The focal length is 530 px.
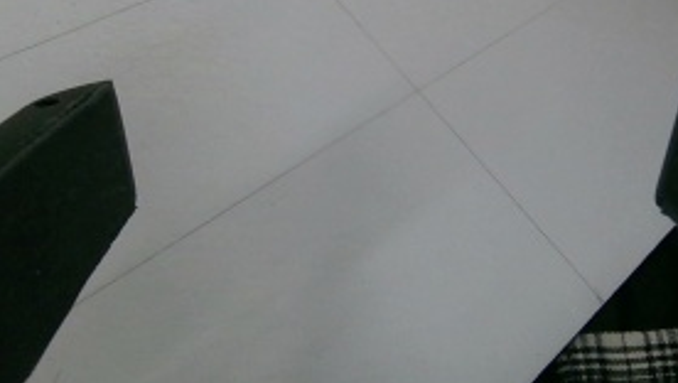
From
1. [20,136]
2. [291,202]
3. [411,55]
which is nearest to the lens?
[20,136]

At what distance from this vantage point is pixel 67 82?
189 mm

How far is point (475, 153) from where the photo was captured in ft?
0.684

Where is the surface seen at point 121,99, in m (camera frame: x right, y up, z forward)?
(-0.078, 0.033, 0.191)

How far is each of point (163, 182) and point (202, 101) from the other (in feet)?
0.114

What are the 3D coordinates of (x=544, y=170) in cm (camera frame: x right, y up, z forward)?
(8.3, 0.9, 21.2)

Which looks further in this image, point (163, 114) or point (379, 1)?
point (379, 1)

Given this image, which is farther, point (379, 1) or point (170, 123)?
point (379, 1)

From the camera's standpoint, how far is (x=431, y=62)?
22.2cm

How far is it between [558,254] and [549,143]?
47mm

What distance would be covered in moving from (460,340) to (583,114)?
0.381 ft

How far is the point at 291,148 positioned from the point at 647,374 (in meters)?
0.179

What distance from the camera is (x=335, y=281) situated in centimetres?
17.9

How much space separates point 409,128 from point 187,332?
10.8 centimetres

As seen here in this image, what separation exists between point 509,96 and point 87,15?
17.3 centimetres

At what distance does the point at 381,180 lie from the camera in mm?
197

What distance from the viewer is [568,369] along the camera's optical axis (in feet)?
0.760

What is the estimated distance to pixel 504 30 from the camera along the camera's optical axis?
0.777 feet

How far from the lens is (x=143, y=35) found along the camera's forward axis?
0.666 feet

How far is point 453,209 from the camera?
19.8 centimetres

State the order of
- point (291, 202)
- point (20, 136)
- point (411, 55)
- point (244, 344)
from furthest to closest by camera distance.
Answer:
point (411, 55) → point (291, 202) → point (244, 344) → point (20, 136)

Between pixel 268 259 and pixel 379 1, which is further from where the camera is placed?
pixel 379 1

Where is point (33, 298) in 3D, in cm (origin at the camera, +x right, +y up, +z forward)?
(-3.8, -1.3, 6.8)
